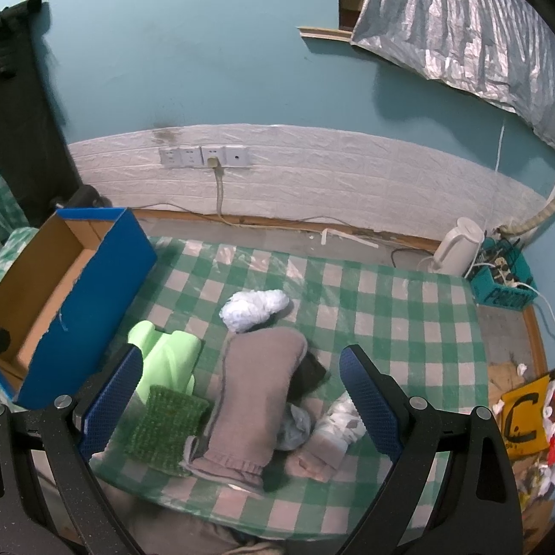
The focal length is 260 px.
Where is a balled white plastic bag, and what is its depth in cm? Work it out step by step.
Pixel: (254, 309)
Opposite edges: (223, 321), (283, 291)
Apparent span = sqrt((283 - 223)^2 + (321 - 291)^2) = 67 px
Real span: about 9.1 cm
Distance = focal length * real span / apparent span = 260 * 9.1 / 67 = 35.3 cm
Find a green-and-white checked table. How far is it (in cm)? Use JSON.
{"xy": [401, 308], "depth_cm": 35.7}
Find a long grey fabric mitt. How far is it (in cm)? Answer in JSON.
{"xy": [256, 392], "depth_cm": 24.8}
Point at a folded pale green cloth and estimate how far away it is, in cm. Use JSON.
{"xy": [166, 358], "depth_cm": 31.8}
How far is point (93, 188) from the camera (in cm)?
100.0
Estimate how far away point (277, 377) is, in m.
0.254
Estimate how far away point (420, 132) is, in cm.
57.4
